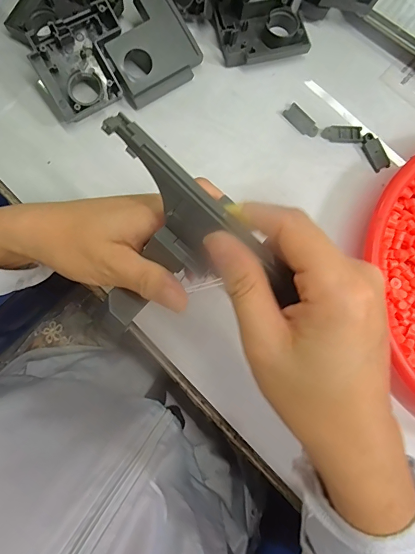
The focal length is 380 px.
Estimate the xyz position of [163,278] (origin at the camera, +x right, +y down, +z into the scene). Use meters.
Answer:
(-0.023, 0.000, 0.192)

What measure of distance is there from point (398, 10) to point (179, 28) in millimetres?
222

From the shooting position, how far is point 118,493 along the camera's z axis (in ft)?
0.710

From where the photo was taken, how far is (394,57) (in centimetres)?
35.5

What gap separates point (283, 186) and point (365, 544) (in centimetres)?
24.7

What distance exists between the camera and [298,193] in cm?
33.2

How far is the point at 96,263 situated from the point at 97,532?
0.436 feet

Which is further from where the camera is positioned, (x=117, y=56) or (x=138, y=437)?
(x=117, y=56)

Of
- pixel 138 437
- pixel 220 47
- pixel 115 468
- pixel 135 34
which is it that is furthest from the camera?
pixel 220 47

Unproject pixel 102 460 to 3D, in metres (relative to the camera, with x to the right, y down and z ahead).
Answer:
(-0.064, 0.109, 0.234)

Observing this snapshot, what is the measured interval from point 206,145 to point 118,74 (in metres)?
0.100

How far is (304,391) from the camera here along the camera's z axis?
0.508 ft

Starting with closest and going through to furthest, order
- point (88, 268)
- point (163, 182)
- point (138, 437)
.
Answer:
point (163, 182) < point (88, 268) < point (138, 437)

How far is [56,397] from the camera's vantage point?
11.34 inches

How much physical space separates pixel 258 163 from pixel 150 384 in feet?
0.788

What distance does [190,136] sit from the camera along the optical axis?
0.333m

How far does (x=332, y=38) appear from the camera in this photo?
35.1cm

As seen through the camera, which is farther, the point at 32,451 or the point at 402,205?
the point at 402,205

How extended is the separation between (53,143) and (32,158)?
0.077ft

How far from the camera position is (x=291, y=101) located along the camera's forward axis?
34.1 centimetres

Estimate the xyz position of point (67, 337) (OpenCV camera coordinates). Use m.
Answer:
(-0.169, 0.070, 0.451)

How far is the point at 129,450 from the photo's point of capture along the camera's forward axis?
25.1 centimetres

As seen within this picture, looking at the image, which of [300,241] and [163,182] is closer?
[300,241]
